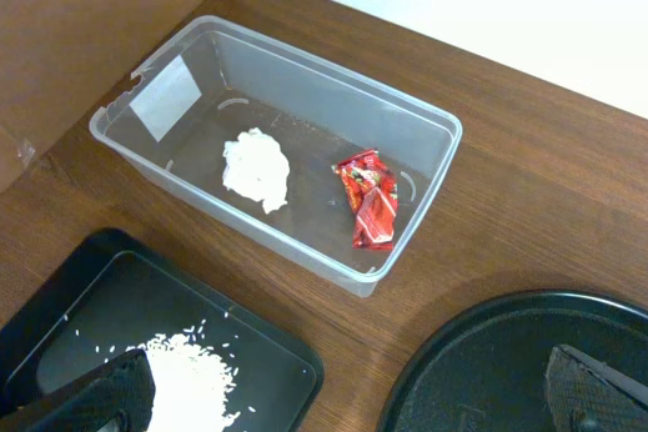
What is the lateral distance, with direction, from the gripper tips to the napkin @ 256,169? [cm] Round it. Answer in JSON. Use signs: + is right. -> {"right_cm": -10}
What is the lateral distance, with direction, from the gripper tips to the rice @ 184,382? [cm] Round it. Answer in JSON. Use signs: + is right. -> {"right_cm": -15}
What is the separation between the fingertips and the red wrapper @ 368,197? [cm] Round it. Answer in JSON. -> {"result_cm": 33}
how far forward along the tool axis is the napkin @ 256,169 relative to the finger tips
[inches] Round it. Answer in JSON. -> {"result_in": 14}
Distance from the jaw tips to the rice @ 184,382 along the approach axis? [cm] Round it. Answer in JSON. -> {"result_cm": 20}
